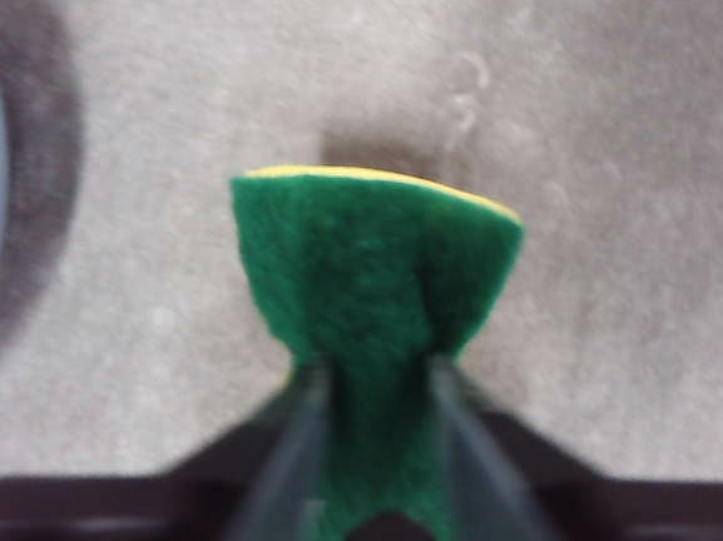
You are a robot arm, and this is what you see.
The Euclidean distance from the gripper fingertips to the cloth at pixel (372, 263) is 2.5 cm.
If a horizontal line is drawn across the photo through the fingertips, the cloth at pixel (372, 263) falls above it.
